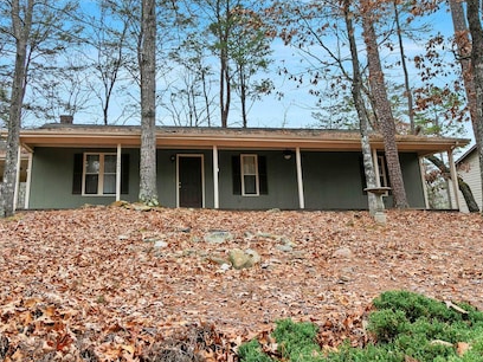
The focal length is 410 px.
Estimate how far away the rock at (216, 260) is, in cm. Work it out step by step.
Endpoints: (207, 257), (229, 263)
Physical size ≈ 31.2 cm
Size in pixels = √((229 − 207)² + (263 − 257)²) = 23 px
Depth = focal length × physical size ÷ size in pixels = 410 × 31.2 ÷ 23 = 556.2 cm
